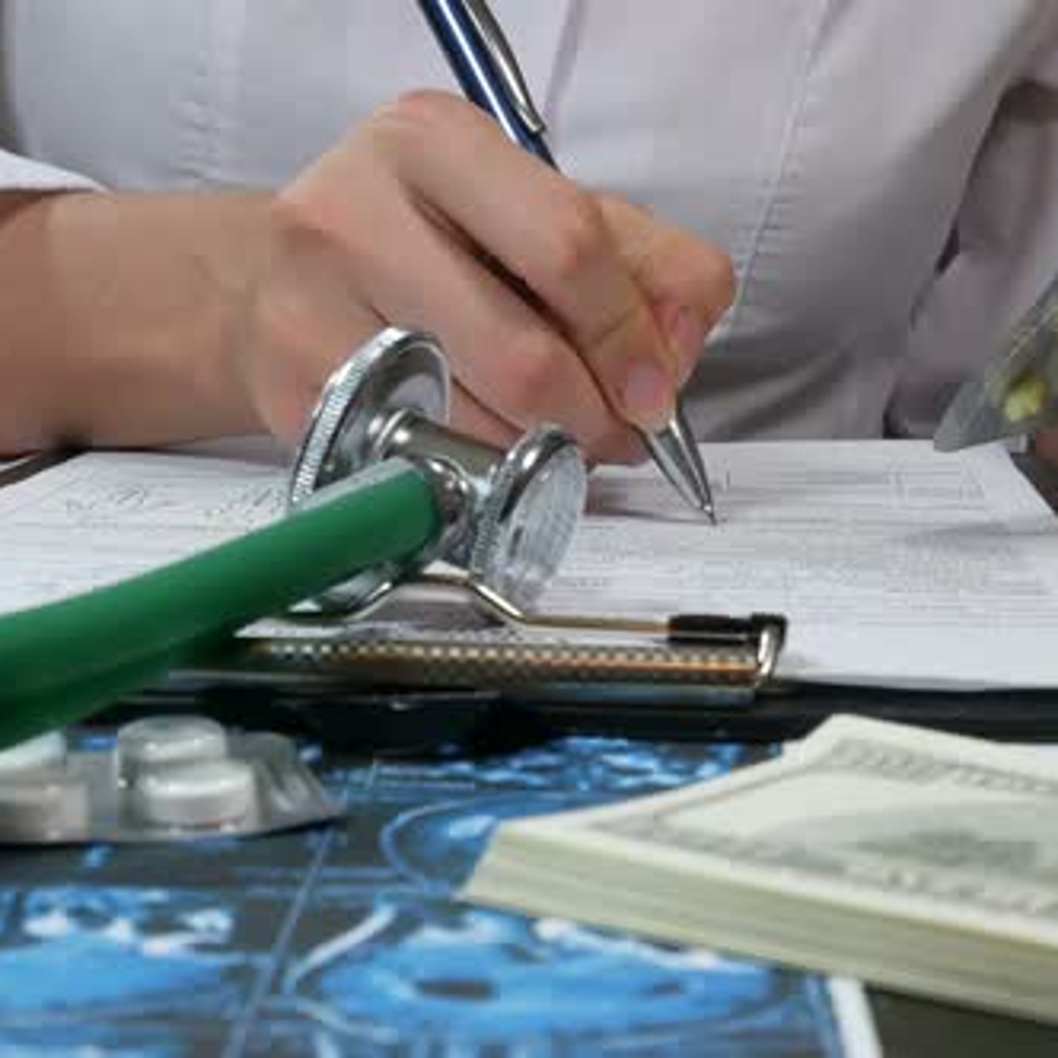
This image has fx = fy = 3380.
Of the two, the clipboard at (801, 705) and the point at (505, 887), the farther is the clipboard at (801, 705).
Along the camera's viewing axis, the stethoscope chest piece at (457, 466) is 46.2 centimeters out.
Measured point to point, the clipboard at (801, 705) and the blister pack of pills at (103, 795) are 9.1 centimeters apart.
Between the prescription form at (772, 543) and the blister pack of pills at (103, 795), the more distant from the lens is the prescription form.
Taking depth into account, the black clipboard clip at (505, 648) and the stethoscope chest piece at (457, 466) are 4.7 centimeters apart.
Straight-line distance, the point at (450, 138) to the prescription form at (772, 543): 8.4 centimeters.
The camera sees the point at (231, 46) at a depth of 72.9 centimeters.
